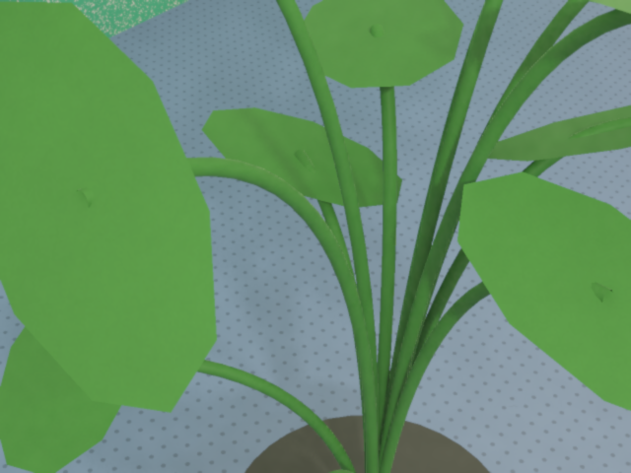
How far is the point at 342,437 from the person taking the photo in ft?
1.28

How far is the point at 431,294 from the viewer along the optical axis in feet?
0.96

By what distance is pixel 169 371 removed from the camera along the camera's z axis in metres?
0.18

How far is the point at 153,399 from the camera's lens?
181 mm

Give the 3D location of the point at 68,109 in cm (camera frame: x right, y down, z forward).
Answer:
(-4.5, -2.3, 18.7)

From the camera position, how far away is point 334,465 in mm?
380

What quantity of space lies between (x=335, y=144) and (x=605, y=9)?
2.295 feet

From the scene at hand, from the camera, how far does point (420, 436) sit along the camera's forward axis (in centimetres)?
39.3

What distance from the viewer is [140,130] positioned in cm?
18.3

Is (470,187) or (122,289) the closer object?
(122,289)

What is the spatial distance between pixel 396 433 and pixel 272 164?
0.10 m

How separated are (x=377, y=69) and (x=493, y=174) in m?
0.44

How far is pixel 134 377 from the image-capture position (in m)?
0.18

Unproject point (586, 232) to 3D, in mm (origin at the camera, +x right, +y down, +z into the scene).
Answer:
(63, -1, 240)

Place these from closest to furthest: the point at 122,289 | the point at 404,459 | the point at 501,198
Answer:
1. the point at 122,289
2. the point at 501,198
3. the point at 404,459

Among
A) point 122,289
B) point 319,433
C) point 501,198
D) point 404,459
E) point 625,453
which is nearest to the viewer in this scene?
point 122,289

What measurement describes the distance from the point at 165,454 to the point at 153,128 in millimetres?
343

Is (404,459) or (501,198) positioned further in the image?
(404,459)

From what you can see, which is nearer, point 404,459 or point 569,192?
point 569,192

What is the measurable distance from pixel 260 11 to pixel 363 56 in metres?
0.61

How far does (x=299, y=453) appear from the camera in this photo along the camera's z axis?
1.261ft

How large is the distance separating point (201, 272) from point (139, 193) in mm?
18

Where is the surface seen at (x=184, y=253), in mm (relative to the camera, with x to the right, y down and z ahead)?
(-23, 3, 179)
